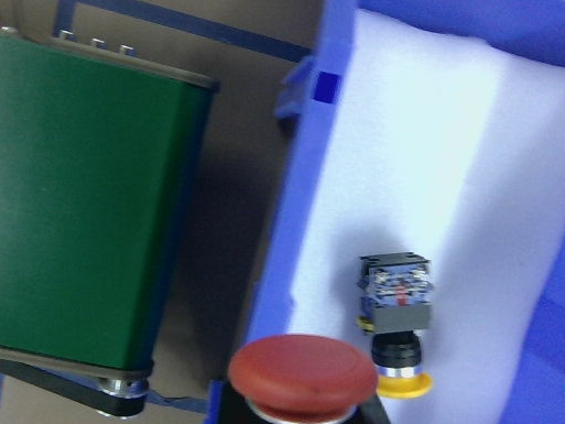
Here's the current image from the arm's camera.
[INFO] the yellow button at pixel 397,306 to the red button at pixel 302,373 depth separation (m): 0.147
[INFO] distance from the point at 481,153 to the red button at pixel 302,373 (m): 0.220
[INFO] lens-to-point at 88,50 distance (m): 0.235
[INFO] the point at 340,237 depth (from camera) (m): 0.308
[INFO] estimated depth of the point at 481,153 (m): 0.309
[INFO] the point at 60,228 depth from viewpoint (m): 0.244
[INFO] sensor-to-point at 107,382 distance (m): 0.261
